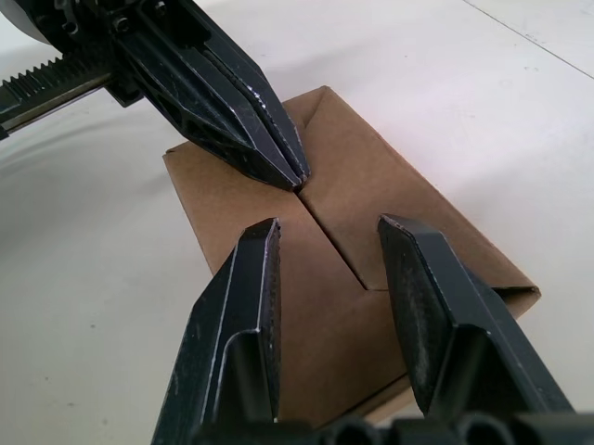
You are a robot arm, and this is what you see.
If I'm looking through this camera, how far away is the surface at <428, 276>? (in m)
It's about 0.067 metres away.
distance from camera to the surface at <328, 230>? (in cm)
It's roughly 10.8 centimetres from the lens.
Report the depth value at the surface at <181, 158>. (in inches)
It's roughly 5.0 inches from the lens.
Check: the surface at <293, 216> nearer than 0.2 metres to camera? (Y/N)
Y.
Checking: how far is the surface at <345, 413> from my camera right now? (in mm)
Close to 77 millimetres.
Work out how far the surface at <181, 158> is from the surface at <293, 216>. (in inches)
Approximately 1.9 inches.
